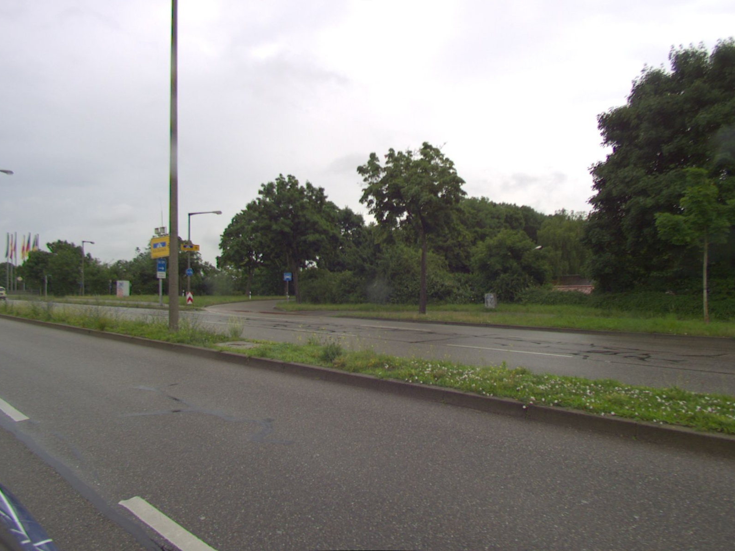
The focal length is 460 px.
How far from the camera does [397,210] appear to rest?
23.5 m

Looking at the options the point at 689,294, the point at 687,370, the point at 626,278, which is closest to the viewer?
the point at 687,370

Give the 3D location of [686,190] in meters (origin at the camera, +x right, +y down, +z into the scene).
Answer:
(12.78, -3.32, 18.26)

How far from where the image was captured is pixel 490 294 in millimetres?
26057

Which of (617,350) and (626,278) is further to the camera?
(626,278)

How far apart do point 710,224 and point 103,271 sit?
85.0 metres

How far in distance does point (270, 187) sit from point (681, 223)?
31116mm

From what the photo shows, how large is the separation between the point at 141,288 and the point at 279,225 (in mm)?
50172

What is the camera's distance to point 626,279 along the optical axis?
22195 mm

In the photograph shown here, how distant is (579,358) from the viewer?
8.91m

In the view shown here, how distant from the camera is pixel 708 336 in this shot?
44.3 ft

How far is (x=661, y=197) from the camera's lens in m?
18.7

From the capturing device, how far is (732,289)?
19.1 m

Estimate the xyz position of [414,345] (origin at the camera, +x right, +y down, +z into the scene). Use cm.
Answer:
(115, 167, 1130)

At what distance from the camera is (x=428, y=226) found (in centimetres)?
2369

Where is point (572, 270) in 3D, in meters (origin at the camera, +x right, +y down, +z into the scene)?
(23.67, -0.61, 52.77)

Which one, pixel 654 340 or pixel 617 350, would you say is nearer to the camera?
pixel 617 350

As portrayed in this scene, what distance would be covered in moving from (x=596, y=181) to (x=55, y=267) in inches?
3358

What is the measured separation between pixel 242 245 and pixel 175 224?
178 ft

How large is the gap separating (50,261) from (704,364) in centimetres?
9246

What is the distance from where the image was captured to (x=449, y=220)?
25131 millimetres

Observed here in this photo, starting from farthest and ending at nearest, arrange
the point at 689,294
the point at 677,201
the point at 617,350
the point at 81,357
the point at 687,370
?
1. the point at 689,294
2. the point at 677,201
3. the point at 617,350
4. the point at 81,357
5. the point at 687,370

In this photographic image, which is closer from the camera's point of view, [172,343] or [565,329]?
[172,343]
